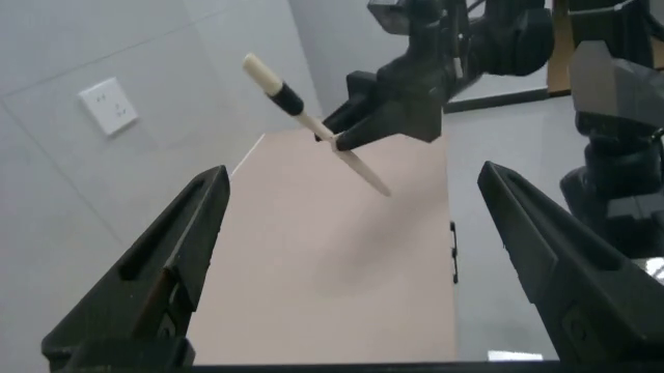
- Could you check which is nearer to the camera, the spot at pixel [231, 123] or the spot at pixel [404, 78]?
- The spot at pixel [404, 78].
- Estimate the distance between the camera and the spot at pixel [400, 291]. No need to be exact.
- 554 millimetres.
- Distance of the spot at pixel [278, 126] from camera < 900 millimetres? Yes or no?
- No.
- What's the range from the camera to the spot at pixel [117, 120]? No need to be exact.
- 680 millimetres.
